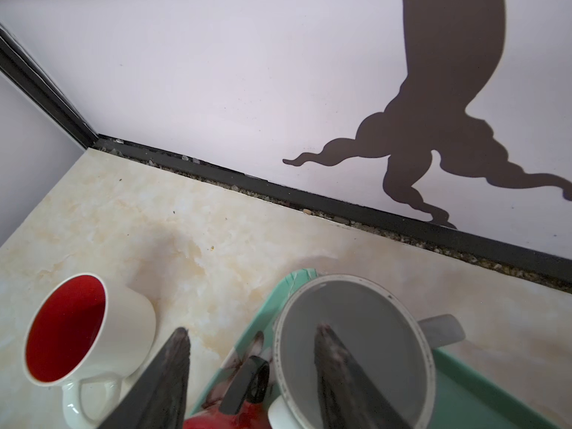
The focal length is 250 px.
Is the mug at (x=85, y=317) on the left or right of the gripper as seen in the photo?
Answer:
I'd say left.
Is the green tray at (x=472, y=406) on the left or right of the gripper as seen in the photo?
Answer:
I'd say right.
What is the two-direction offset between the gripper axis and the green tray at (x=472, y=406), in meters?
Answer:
It's 0.163 meters right and 0.123 meters down.
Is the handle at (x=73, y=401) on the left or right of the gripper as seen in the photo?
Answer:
I'd say left.
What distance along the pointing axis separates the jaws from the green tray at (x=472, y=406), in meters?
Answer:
About 0.040 meters.
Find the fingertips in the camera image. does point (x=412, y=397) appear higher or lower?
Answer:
Point (x=412, y=397) is lower in the camera image.
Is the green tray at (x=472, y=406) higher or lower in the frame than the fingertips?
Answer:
In the frame, the green tray at (x=472, y=406) appears lower than the fingertips.
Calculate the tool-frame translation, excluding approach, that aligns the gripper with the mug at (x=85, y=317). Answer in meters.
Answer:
You'd move 0.176 meters left and 0.134 meters down.
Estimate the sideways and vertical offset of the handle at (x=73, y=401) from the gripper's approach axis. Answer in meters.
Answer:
Shift 0.146 meters left and 0.141 meters down.
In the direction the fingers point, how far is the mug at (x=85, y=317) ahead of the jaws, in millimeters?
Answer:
It's 119 millimeters.
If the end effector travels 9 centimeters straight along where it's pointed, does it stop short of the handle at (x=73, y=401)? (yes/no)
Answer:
No.
